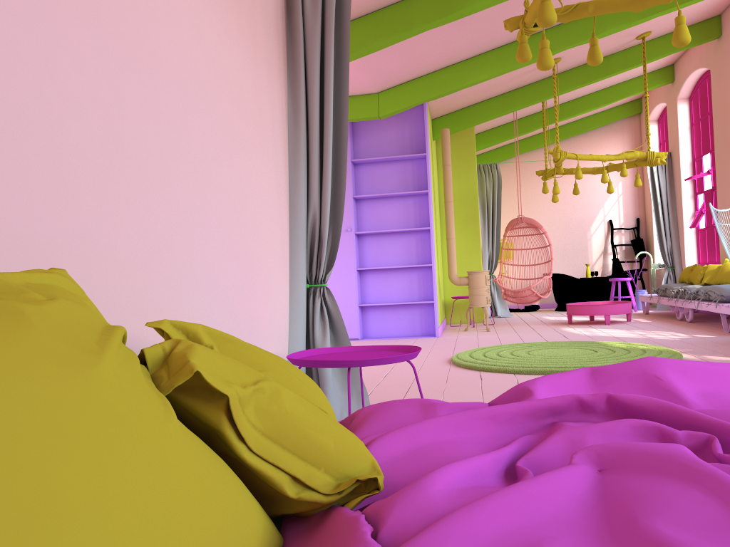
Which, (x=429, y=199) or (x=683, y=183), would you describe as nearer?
(x=429, y=199)

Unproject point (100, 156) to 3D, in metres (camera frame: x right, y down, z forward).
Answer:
(-0.72, -0.34, 1.73)

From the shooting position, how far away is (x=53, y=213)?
4.98ft

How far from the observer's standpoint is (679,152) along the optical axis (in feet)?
34.5

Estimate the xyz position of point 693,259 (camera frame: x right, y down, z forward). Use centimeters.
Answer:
(545, -35, 1049)

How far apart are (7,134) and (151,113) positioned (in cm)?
68

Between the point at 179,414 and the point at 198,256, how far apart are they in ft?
4.05

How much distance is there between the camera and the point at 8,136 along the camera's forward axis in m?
1.38

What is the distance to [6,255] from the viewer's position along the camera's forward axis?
1358 millimetres

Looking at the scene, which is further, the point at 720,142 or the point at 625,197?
the point at 625,197

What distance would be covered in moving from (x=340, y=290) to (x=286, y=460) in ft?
23.1

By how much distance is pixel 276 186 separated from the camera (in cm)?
330

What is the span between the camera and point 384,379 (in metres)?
4.85

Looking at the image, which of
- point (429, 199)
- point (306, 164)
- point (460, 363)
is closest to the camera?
point (306, 164)

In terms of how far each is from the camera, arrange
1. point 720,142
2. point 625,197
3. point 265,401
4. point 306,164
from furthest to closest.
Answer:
point 625,197 > point 720,142 > point 306,164 > point 265,401

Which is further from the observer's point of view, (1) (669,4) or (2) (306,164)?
(1) (669,4)

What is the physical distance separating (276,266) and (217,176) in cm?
79

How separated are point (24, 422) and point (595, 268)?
521 inches

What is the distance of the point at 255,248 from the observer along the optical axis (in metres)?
2.93

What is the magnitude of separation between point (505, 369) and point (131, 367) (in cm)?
420

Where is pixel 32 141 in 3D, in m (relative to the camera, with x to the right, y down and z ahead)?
(-0.77, -0.32, 1.46)

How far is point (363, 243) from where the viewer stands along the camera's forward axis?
331 inches

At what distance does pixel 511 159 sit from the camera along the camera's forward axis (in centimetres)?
1316
